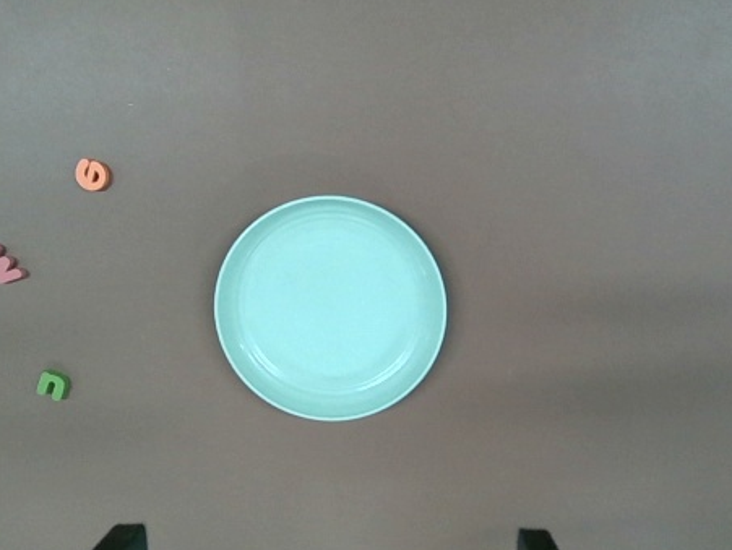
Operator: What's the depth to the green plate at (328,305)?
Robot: About 558 millimeters.
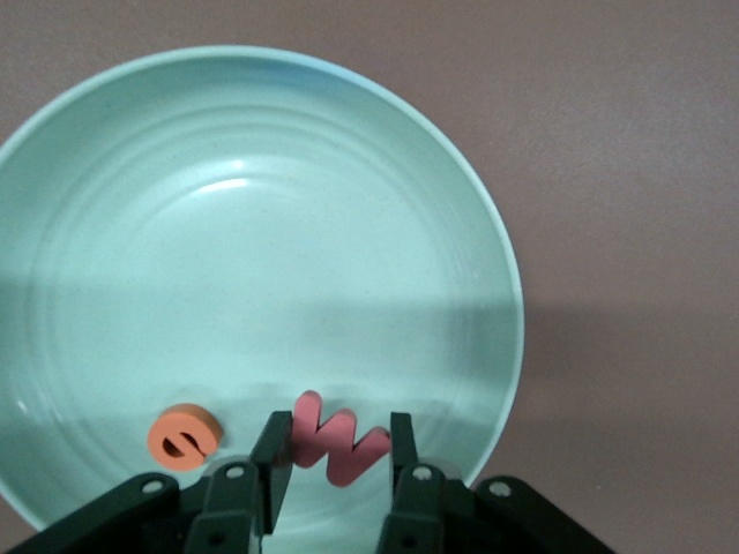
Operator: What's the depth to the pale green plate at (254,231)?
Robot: About 172 millimeters.
